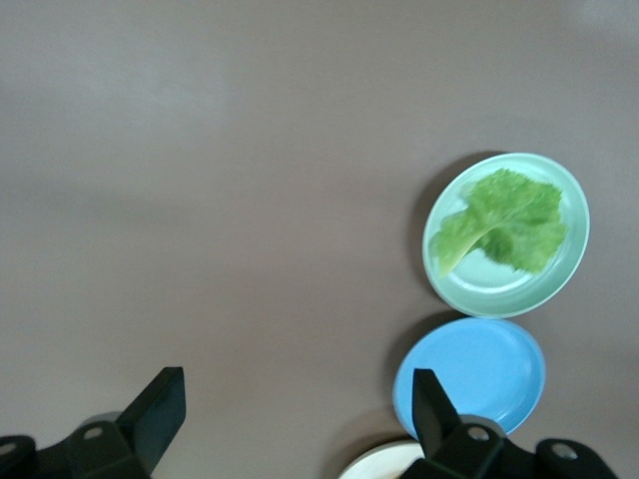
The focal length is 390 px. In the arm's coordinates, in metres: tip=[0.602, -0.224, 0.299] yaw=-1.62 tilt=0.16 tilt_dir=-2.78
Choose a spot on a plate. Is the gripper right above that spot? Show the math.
Plate: at (482, 286)
Spot straight below the gripper: (297, 237)
Error right in the picture ≈ 0.230 m
Error up in the picture ≈ -0.069 m
Picture right, in the arm's axes = (cos(yaw), sin(yaw)) = (cos(-1.62), sin(-1.62)) = (-0.049, -0.999)
Picture up, in the arm's axes = (-sin(yaw), cos(yaw)) = (0.999, -0.049)
Move = error right × picture right + error up × picture up = 0.230 × (-0.049, -0.999) + (-0.069) × (0.999, -0.049) = (-0.080, -0.226) m
Goal = tip + move = (0.602, -0.224) + (-0.080, -0.226) = (0.522, -0.450) m
Length of the move = √((-0.080)² + (-0.226)²) = 0.240 m
Lined up (within 0.02 m)? 0.240 ≥ 0.02, so no
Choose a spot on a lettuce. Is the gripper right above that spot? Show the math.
Lettuce: at (511, 219)
Spot straight below the gripper: (297, 237)
Error right in the picture ≈ 0.251 m
Error up in the picture ≈ 0.019 m
Picture right, in the arm's axes = (cos(yaw), sin(yaw)) = (cos(-1.62), sin(-1.62)) = (-0.049, -0.999)
Picture up, in the arm's axes = (-sin(yaw), cos(yaw)) = (0.999, -0.049)
Move = error right × picture right + error up × picture up = 0.251 × (-0.049, -0.999) + 0.019 × (0.999, -0.049) = (0.007, -0.252) m
Goal = tip + move = (0.602, -0.224) + (0.007, -0.252) = (0.609, -0.476) m
Length of the move = √(0.007² + (-0.252)²) = 0.252 m
Lined up (within 0.02 m)? 0.252 ≥ 0.02, so no
